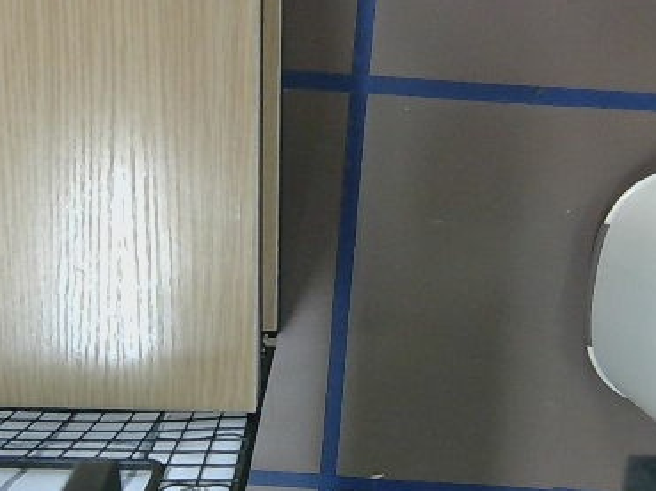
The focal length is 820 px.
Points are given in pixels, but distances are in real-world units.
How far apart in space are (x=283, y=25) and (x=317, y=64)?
0.03 meters

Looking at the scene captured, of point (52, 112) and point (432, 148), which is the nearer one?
point (52, 112)

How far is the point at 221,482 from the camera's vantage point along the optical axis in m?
0.37

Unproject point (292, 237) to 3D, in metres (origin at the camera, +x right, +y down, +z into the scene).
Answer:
(-0.020, -0.004, 0.469)

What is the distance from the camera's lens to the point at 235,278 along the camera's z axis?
453mm

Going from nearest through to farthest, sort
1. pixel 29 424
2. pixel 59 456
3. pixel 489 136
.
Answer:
pixel 59 456 < pixel 29 424 < pixel 489 136

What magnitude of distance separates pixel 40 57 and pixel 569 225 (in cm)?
30.4

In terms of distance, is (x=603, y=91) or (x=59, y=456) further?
(x=603, y=91)

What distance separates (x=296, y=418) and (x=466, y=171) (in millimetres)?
174

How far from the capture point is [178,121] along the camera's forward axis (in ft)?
1.45

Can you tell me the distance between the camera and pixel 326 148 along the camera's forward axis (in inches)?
18.43

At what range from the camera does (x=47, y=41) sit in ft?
1.39

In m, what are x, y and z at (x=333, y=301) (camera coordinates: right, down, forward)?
(0.003, 0.032, 0.475)

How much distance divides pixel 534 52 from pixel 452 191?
89 millimetres

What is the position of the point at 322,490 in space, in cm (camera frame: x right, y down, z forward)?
(-0.3, 14.6, 48.6)

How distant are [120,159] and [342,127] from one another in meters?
0.12

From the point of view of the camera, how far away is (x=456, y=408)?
484 millimetres

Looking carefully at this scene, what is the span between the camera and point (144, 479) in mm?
373

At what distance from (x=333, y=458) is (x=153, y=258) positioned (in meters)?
0.16

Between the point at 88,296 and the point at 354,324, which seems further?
the point at 354,324

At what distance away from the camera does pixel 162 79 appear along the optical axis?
0.44 meters

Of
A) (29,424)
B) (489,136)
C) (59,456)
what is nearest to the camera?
(59,456)

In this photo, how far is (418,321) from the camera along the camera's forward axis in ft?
1.57
